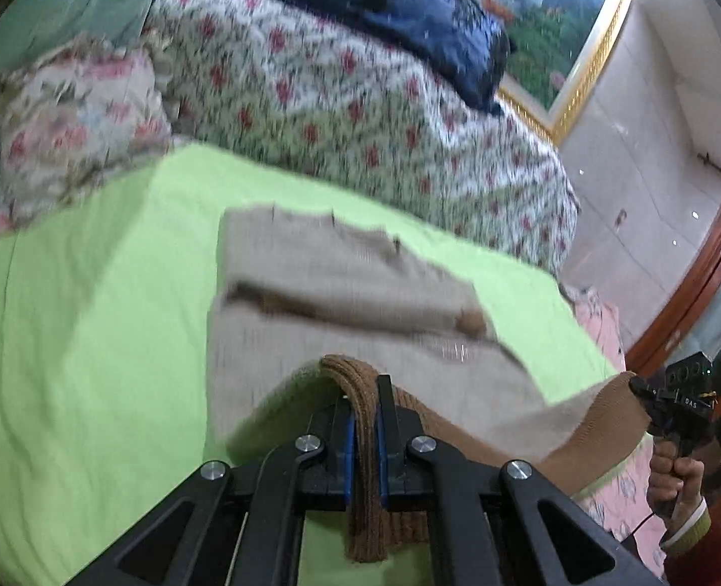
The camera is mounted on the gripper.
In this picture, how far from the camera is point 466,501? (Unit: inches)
The camera is 2 inches from point 466,501.

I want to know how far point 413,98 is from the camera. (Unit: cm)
Approximately 59 centimetres.

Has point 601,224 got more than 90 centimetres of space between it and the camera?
yes

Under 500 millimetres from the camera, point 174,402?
yes

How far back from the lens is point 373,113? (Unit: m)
That's 0.60 metres.

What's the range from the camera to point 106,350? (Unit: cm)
23 centimetres.

